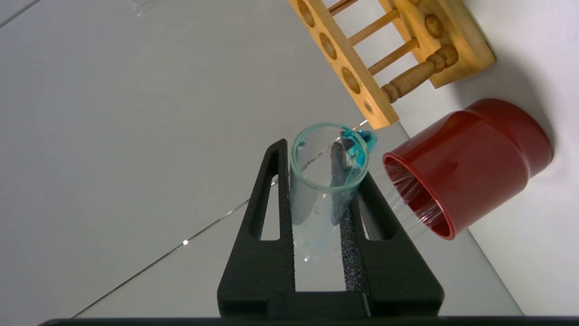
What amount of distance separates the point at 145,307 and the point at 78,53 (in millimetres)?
373

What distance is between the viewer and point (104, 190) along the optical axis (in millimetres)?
411

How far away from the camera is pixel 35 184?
0.411m

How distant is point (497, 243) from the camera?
37.5 cm

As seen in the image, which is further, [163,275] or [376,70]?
[163,275]

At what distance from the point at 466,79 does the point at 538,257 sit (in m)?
0.221

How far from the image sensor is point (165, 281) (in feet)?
1.370

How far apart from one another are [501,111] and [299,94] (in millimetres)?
251

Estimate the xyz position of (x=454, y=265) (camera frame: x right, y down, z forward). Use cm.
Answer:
(25.1, 15.6, 43.2)

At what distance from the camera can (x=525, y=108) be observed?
20.3 cm

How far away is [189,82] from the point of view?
1.335 ft

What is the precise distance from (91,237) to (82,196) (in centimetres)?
6.1

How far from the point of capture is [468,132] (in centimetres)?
21.4

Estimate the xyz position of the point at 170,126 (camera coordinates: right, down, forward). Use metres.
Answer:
(-0.163, -0.048, 0.408)

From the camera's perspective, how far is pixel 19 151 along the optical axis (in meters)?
0.410

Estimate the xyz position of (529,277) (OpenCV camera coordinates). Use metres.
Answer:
(0.298, 0.143, 0.354)

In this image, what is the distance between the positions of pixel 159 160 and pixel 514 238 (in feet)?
1.492

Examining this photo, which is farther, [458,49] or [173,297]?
[173,297]

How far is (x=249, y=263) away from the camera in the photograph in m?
0.075

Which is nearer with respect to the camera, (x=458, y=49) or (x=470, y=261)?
(x=458, y=49)

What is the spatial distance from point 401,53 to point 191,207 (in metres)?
0.327
